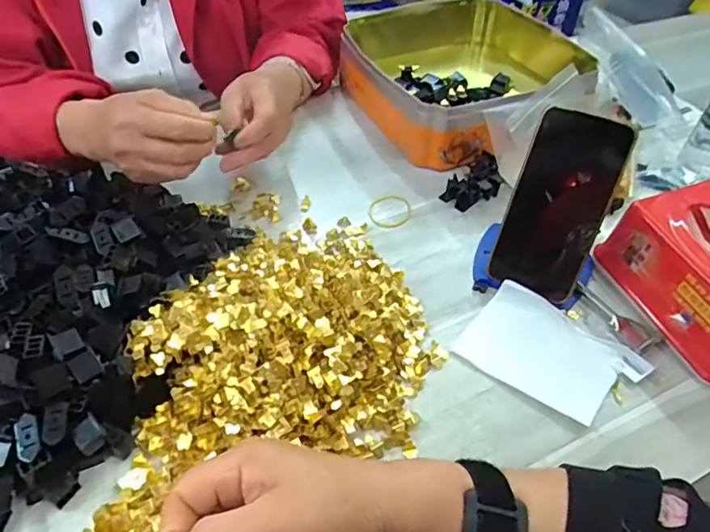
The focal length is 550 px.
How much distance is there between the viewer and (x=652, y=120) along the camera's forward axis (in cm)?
71.7

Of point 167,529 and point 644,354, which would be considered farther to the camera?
point 644,354

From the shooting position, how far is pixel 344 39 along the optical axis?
68.6 centimetres

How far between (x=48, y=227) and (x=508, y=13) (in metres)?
0.67

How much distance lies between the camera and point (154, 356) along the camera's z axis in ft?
1.27

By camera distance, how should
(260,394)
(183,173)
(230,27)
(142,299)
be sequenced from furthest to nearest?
(230,27), (183,173), (142,299), (260,394)

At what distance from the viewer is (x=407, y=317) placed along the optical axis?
0.46 metres

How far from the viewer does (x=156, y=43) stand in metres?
0.70

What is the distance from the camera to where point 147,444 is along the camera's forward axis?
1.247 feet

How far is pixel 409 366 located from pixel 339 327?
7.0cm

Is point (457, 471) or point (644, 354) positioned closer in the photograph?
point (457, 471)

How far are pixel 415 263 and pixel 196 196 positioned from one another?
0.776 ft

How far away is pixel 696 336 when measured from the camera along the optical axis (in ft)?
1.46

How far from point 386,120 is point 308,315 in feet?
1.09

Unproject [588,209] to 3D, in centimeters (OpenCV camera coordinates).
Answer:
(19.0, -4.6, 44.8)

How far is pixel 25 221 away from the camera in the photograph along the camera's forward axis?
430mm

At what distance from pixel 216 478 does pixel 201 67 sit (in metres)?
0.58

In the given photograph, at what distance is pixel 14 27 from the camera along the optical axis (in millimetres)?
625

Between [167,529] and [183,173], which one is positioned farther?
[183,173]

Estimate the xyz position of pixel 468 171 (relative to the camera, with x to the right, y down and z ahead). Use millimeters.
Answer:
(126, -105, 610)

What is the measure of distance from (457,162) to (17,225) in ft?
1.42

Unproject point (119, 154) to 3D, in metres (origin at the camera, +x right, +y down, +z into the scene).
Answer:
(-0.204, -0.097, 0.475)

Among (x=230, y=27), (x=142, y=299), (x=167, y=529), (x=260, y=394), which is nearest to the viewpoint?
(x=167, y=529)
